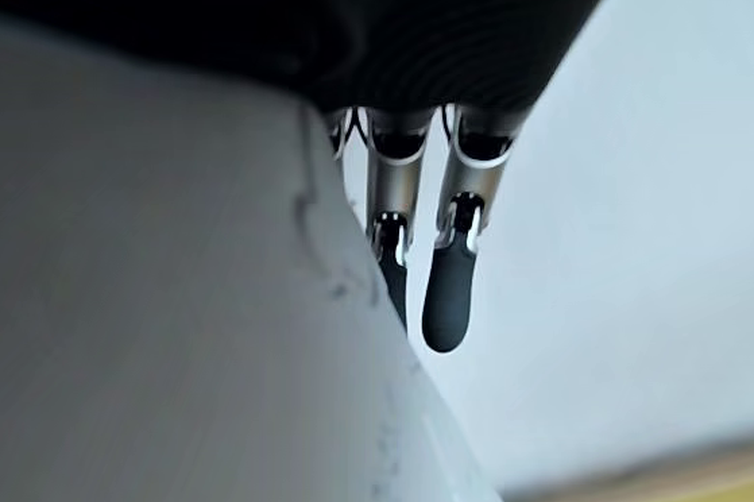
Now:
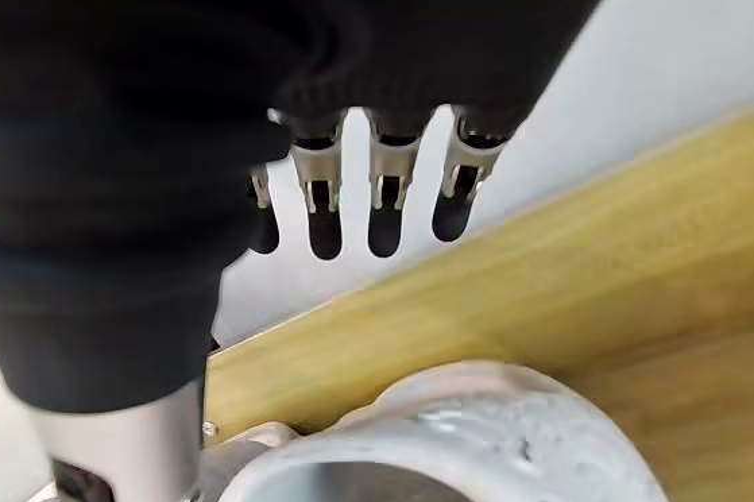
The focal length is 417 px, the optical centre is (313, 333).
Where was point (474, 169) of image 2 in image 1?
on the gripper
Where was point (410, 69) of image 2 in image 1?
on the gripper
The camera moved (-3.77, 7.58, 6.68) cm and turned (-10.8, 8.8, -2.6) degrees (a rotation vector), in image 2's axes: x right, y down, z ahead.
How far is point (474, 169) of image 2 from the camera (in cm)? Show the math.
In image 1: it moves with the camera, so can't triangulate
Depth by eye ≈ 12.0 cm
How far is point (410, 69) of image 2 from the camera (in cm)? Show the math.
In image 1: it moves with the camera, so can't triangulate
Depth by eye ≈ 5.8 cm
